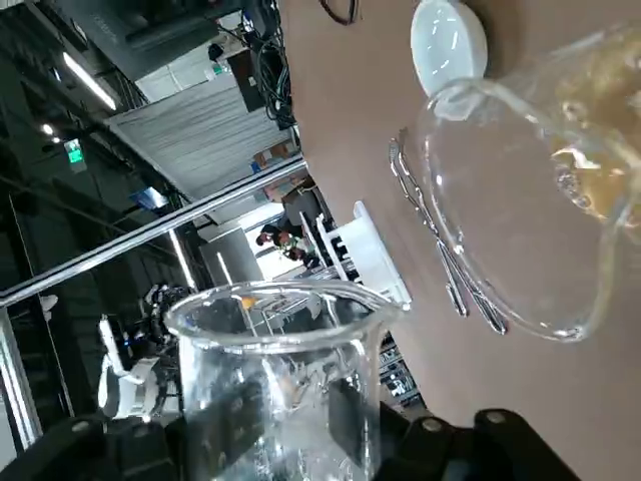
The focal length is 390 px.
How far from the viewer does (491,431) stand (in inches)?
3.69

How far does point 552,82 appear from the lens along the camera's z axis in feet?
0.648

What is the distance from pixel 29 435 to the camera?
3.836 ft

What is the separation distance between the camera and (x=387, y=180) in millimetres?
543

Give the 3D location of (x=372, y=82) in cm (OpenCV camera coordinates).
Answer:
(5.6, -17.9, 43.5)

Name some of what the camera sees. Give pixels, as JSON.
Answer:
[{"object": "small clear beaker", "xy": [276, 380]}]

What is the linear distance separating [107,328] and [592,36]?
572 millimetres

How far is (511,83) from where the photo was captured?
22.6cm

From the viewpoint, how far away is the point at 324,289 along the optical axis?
0.141 meters

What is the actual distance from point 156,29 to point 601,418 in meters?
1.122

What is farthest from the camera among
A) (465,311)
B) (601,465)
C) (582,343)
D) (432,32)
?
(465,311)

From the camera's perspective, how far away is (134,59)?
3.393 ft

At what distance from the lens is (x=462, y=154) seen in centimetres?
31.7

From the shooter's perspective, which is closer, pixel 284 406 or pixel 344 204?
pixel 284 406

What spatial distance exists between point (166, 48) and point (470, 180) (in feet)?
3.395

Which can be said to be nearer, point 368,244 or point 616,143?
point 616,143

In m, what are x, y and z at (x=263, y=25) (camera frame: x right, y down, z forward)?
(-0.124, -0.464, 0.825)

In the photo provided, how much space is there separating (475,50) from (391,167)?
0.942ft
